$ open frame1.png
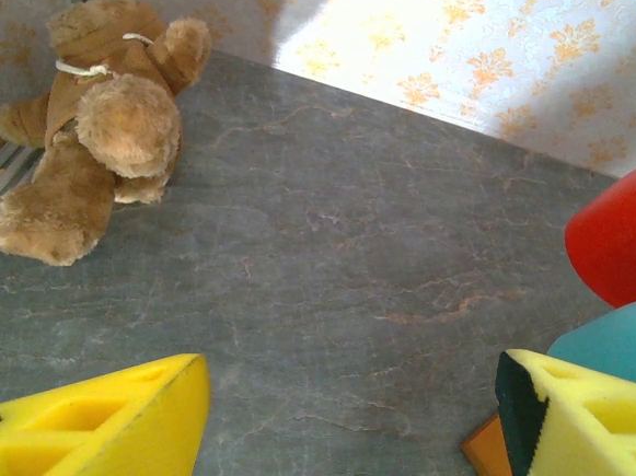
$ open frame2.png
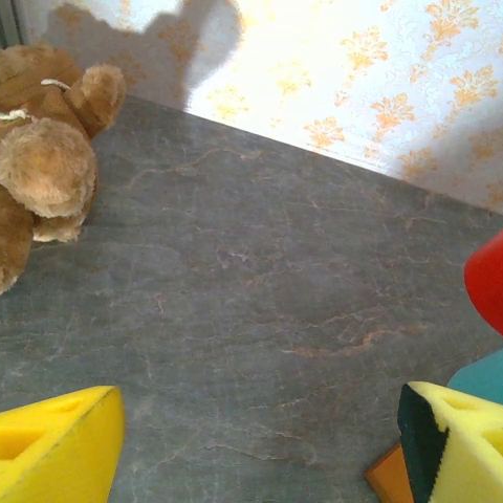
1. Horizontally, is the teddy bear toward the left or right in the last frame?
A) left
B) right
A) left
